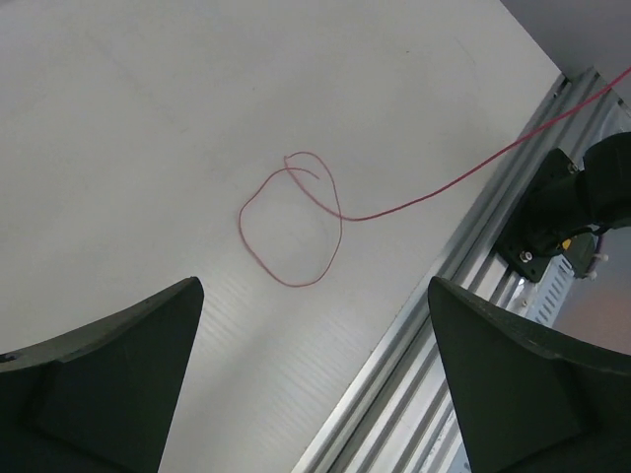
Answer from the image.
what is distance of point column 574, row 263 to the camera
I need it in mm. 492
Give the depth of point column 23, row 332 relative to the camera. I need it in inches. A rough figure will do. 11
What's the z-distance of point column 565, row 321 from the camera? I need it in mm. 468
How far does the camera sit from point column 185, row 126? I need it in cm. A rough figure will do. 35
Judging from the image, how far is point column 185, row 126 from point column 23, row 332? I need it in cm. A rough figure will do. 21
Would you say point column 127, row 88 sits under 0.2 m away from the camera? No
